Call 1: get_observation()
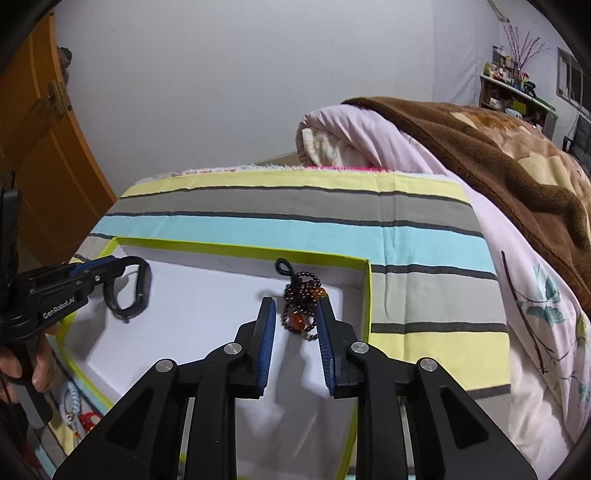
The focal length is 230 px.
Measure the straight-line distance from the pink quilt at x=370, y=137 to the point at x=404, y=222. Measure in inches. About 10.7 inches.
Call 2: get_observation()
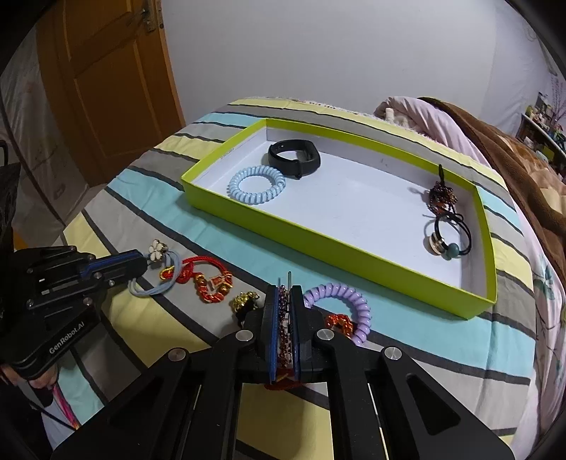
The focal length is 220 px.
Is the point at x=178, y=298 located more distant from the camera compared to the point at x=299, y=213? No.
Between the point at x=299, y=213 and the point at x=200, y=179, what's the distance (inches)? About 4.1 inches.
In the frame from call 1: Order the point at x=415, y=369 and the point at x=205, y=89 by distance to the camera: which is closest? The point at x=415, y=369.
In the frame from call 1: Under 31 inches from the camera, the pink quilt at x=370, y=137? Yes.
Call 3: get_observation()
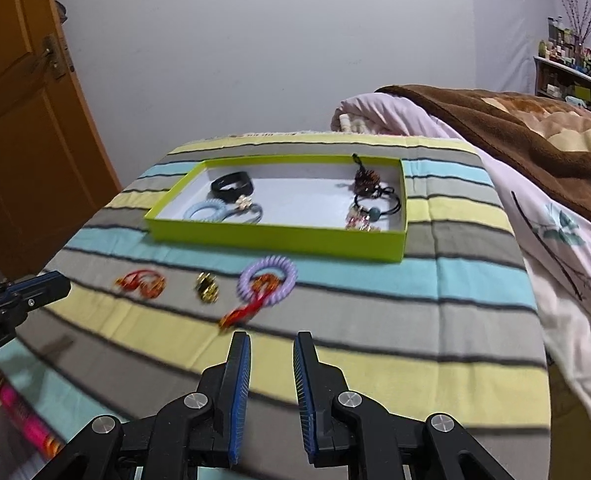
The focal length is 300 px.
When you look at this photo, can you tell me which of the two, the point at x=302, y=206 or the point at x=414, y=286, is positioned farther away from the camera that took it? The point at x=302, y=206.
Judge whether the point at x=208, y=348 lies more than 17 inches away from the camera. No.
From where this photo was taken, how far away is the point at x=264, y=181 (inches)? About 16.1 inches.
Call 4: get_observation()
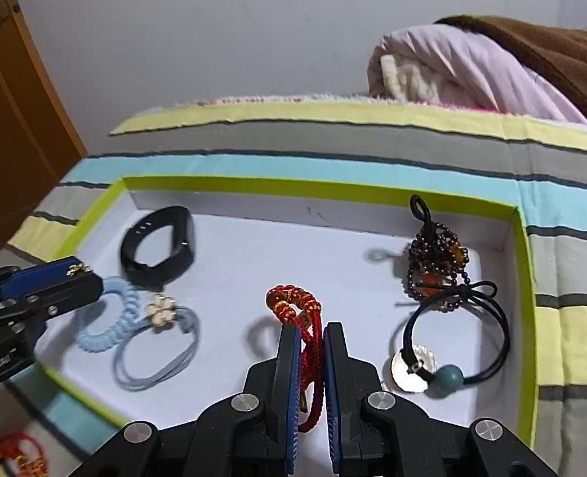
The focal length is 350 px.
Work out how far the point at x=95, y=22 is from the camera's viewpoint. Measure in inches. About 35.3 inches.
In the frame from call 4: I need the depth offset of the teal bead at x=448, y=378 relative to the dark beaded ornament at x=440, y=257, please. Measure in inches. About -1.4 inches.
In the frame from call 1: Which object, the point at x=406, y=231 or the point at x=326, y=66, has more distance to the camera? The point at x=326, y=66.
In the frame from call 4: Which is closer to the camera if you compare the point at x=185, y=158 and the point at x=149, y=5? The point at x=185, y=158.
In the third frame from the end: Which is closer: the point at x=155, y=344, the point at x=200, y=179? The point at x=155, y=344.
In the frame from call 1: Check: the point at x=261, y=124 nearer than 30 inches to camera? No.
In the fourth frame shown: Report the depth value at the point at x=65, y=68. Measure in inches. About 38.9 inches.
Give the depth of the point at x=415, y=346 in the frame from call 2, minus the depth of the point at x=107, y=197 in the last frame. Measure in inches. -5.0 inches.
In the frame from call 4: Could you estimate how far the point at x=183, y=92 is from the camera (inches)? About 45.9 inches.
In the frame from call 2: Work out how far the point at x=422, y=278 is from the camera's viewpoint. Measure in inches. About 4.5 inches.
